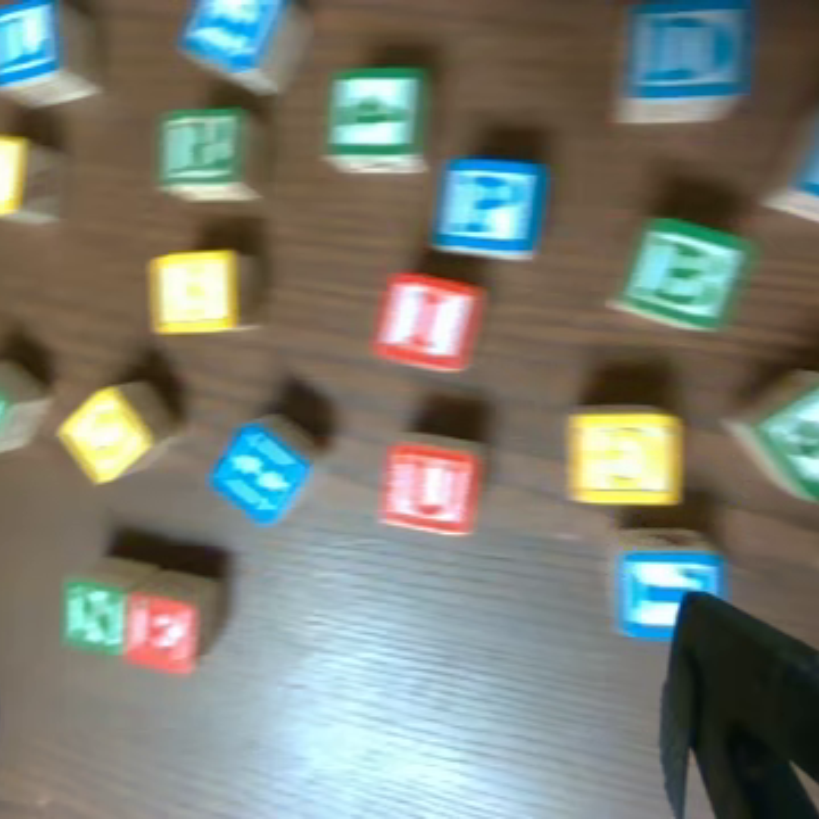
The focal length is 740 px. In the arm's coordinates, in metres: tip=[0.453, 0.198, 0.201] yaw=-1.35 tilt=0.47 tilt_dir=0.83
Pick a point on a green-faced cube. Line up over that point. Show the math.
Green-faced cube: pixel (690, 262)
Spot straight below the gripper: (449, 483)
Gap right in the picture ≈ 0.076 m
Gap up in the picture ≈ 0.075 m
Picture right, in the arm's axes = (cos(yaw), sin(yaw)) = (cos(-1.35), sin(-1.35)) = (0.219, -0.976)
Picture up, in the arm's axes = (-sin(yaw), cos(yaw)) = (0.976, 0.219)
Move = gap right × picture right + gap up × picture up = 0.076 × (0.219, -0.976) + 0.075 × (0.976, 0.219) = (0.090, -0.058) m
Target = tip + move = (0.453, 0.198) + (0.090, -0.058) = (0.543, 0.140) m
Distance to move = √(0.090² + (-0.058)²) = 0.107 m
Lined up already (within 0.02 m)? 0.107 ≥ 0.02, so no
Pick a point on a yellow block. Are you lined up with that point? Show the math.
Yellow block: pixel (624, 444)
Spot straight below the gripper: (449, 483)
Gap right in the picture ≈ 0.058 m
Gap up in the picture ≈ 0.016 m
Picture right, in the arm's axes = (cos(yaw), sin(yaw)) = (cos(-1.35), sin(-1.35)) = (0.219, -0.976)
Picture up, in the arm's axes = (-sin(yaw), cos(yaw)) = (0.976, 0.219)
Move = gap right × picture right + gap up × picture up = 0.058 × (0.219, -0.976) + 0.016 × (0.976, 0.219) = (0.028, -0.053) m
Target = tip + move = (0.453, 0.198) + (0.028, -0.053) = (0.481, 0.145) m
Distance to move = √(0.028² + (-0.053)²) = 0.060 m
Lined up (within 0.02 m)? 0.060 ≥ 0.02, so no
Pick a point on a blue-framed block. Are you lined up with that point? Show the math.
Blue-framed block: pixel (492, 189)
Spot straight below the gripper: (449, 483)
Gap right in the picture ≈ 0.015 m
Gap up in the picture ≈ 0.101 m
Picture right, in the arm's axes = (cos(yaw), sin(yaw)) = (cos(-1.35), sin(-1.35)) = (0.219, -0.976)
Picture up, in the arm's axes = (-sin(yaw), cos(yaw)) = (0.976, 0.219)
Move = gap right × picture right + gap up × picture up = 0.015 × (0.219, -0.976) + 0.101 × (0.976, 0.219) = (0.102, 0.007) m
Target = tip + move = (0.453, 0.198) + (0.102, 0.007) = (0.555, 0.205) m
Distance to move = √(0.102² + 0.007²) = 0.102 m
Lined up (within 0.02 m)? 0.102 ≥ 0.02, so no
